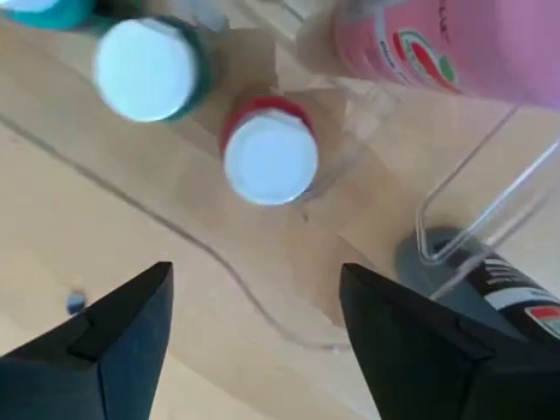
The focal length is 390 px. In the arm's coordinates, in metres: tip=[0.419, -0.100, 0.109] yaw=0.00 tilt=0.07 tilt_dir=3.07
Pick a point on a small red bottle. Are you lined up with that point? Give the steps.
Small red bottle: pixel (270, 157)
Going straight down, the gripper lands at: (257, 173)
Gap right in the image: about 0.002 m
Gap up in the image: about 0.031 m
Image right, in the arm's axes = (cos(yaw), sin(yaw)) = (cos(0.00), sin(0.00)) = (1.000, 0.000)
Image up, in the arm's axes = (-sin(yaw), cos(yaw)) = (0.000, 1.000)
Move = gap right * image right + gap up * image up = 0.002 * (1.000, 0.000) + 0.031 * (0.000, 1.000) = (0.002, 0.031) m
Goal = tip + move = (0.419, -0.100) + (0.002, 0.031) = (0.421, -0.069) m
Length of the move = sqrt(0.002^2 + 0.031^2) = 0.031 m
Lined up (within 0.02 m)? 0.031 >= 0.02, so no
